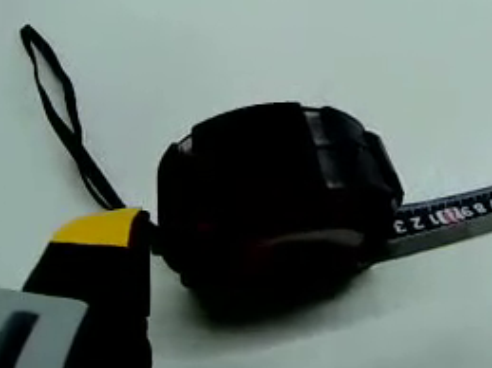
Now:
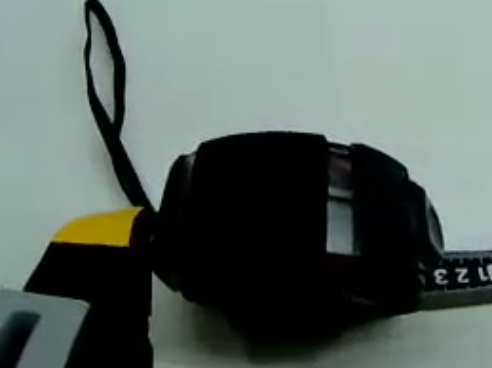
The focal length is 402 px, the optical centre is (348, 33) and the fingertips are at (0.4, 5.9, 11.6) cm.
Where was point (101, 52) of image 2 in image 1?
[47, 76]
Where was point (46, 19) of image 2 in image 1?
out of view
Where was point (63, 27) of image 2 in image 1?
[2, 57]
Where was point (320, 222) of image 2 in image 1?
[315, 168]
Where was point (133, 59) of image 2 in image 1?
[79, 82]
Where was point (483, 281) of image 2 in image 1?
[436, 225]
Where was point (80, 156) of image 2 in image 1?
[46, 172]
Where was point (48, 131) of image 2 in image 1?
[9, 156]
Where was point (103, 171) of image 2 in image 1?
[72, 184]
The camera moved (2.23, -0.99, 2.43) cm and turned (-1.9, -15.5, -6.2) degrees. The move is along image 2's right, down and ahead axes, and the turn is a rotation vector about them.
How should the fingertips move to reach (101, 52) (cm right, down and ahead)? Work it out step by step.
Same point in image 1: (47, 76)
Lens distortion: too large to triangulate
Depth ≈ 20.8 cm
Right of the camera ≈ -14.8 cm
Down from the camera ≈ 1.1 cm
Offset = (right, down, depth) - fingertips = (-14.8, 1.1, 20.8) - (0.4, 5.9, 11.6) = (-15.2, -4.8, 9.2) cm
Between the fingers? no
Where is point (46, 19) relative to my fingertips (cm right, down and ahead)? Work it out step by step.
Same point in image 1: out of view, so can't triangulate
Depth ≈ 21.6 cm
Right of the camera ≈ -20.5 cm
Down from the camera ≈ -0.9 cm
Offset = (right, down, depth) - fingertips = (-20.5, -0.9, 21.6) - (0.4, 5.9, 11.6) = (-20.9, -6.8, 10.0) cm
Between the fingers? no
